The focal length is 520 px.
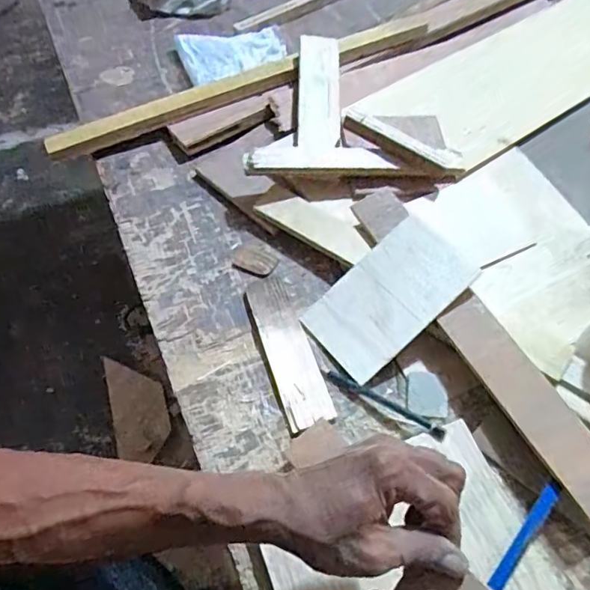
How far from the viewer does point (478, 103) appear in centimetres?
71.0

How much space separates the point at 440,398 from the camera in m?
0.50

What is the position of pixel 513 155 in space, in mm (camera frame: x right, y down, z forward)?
(284, -181, 682)

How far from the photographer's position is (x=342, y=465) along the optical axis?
0.30 m

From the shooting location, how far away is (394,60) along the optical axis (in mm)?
749

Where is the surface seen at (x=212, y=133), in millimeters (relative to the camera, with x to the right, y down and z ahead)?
(-107, -208, 679)

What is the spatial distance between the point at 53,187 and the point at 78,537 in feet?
6.10

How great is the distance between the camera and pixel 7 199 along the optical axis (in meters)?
1.91

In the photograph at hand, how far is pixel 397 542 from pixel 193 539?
12.2 centimetres

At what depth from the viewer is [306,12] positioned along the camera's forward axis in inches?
34.01

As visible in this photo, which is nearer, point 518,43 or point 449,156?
point 449,156

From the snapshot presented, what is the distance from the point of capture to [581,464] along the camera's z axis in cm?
43.2

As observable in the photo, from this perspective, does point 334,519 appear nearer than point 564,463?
Yes

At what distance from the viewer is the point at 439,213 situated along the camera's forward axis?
1.994 ft

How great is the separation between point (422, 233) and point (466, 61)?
0.36 metres

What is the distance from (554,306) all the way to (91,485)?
1.622 feet

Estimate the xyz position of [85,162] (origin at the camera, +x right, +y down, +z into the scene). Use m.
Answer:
(-0.755, -0.474, 1.888)

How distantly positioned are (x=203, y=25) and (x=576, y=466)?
0.81 meters

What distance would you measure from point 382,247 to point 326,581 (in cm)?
31.7

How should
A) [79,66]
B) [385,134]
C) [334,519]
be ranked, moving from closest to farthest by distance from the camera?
1. [334,519]
2. [385,134]
3. [79,66]

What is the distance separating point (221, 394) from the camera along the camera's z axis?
0.50 metres

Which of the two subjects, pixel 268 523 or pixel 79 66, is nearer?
pixel 268 523

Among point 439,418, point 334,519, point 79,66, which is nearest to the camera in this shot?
point 334,519
